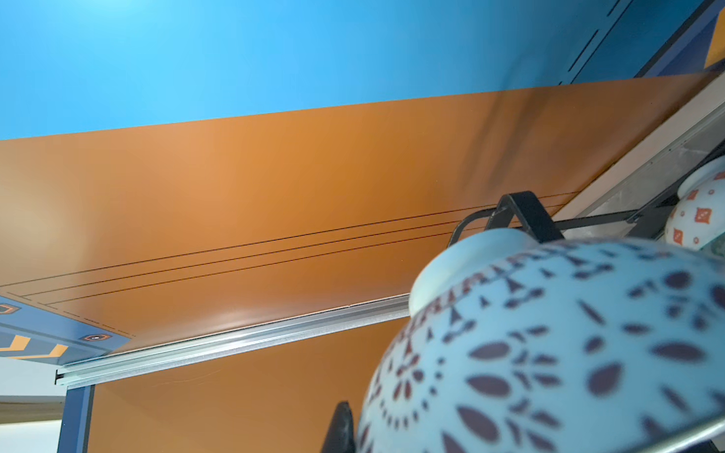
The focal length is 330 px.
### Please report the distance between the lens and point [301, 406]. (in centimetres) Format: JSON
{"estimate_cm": 73.2}

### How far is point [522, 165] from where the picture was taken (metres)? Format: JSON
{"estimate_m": 0.391}

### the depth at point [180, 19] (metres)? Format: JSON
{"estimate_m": 0.182}

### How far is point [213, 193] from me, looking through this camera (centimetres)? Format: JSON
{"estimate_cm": 31.7}

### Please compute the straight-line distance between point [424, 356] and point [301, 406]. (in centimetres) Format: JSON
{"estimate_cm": 76.2}

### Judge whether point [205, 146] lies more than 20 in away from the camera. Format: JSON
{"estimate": false}

